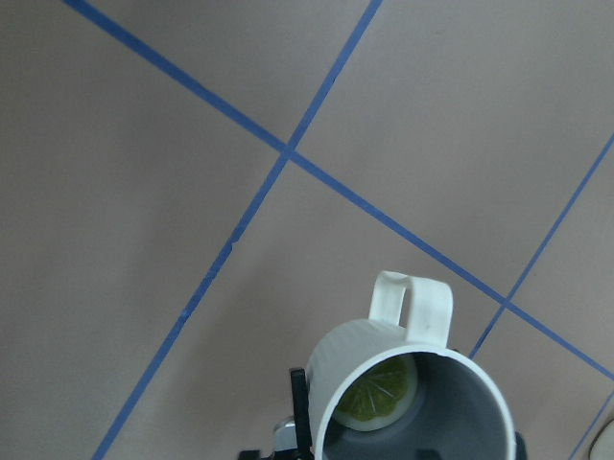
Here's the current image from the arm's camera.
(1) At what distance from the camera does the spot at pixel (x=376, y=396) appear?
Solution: roughly 266 millimetres
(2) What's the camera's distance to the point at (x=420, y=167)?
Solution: roughly 496 millimetres
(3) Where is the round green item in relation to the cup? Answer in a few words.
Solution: Inside the cup
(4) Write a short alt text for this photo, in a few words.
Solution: Tilted mug on a tabletop with crossing lines
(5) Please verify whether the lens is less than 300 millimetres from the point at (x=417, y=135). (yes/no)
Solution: no
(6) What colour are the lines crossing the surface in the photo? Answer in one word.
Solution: Blue
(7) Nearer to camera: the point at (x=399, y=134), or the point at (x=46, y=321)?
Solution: the point at (x=46, y=321)
